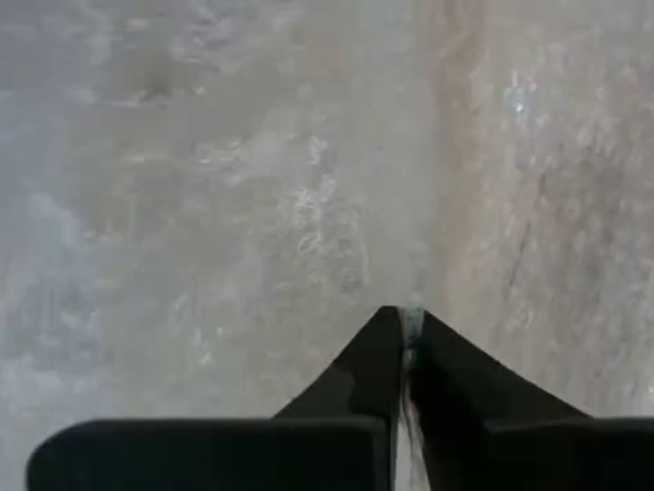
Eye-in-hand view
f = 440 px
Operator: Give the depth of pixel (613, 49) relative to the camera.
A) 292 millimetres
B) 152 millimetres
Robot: B)
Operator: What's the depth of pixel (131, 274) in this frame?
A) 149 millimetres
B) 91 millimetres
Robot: A)
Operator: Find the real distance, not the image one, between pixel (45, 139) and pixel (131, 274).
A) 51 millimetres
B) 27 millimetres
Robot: A)
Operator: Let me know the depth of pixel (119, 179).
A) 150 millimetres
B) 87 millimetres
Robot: A)
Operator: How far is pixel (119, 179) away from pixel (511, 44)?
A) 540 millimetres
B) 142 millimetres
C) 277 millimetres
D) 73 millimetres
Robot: B)
